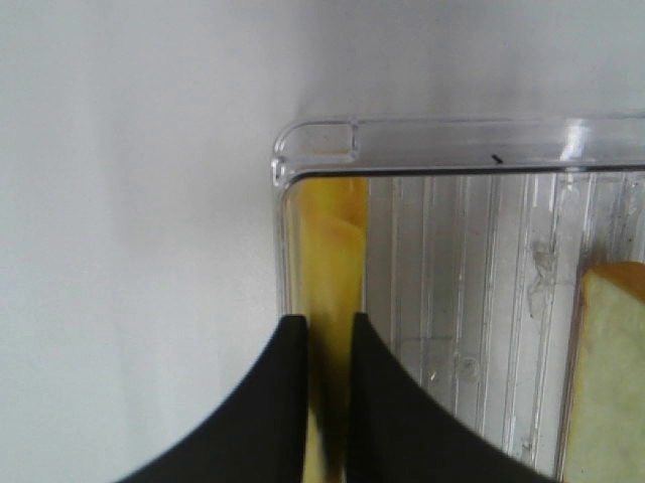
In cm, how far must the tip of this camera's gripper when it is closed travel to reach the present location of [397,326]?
7.2

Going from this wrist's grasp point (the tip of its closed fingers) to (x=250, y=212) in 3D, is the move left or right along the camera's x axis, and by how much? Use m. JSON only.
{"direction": "left", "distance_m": 0.025}

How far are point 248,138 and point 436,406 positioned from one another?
11.4cm

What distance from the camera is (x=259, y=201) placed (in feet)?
0.568

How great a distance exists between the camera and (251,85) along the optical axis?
0.164 meters

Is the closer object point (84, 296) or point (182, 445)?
point (182, 445)

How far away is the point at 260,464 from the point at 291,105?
12.4 centimetres

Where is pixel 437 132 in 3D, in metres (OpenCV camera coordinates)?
(0.040, -0.029, 0.169)

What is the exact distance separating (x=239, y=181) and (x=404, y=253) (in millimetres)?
64

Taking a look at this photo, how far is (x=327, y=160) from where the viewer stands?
0.170 m

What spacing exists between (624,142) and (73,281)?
0.648ft

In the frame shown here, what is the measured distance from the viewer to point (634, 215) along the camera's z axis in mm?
177

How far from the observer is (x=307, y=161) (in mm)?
170

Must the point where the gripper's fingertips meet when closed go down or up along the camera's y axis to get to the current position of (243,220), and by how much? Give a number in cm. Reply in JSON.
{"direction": "up", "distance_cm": 3.1}

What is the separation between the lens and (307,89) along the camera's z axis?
165 mm

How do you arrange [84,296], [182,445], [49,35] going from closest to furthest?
1. [182,445]
2. [49,35]
3. [84,296]

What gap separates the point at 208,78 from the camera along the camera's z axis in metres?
0.163

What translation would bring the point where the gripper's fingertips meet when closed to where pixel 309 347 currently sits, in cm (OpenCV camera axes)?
(-0.2, -0.2, -0.6)

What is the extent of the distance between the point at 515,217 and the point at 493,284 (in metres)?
0.026

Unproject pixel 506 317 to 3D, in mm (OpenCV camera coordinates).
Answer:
(69, 37, 186)

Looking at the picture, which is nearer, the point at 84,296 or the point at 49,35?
the point at 49,35

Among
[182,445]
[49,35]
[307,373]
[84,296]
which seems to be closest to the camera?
[182,445]

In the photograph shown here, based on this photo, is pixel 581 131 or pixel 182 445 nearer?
pixel 182 445

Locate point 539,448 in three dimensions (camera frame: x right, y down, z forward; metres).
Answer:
(0.087, 0.091, 0.199)

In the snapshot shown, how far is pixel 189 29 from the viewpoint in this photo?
15.9cm

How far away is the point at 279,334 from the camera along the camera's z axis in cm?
10.4
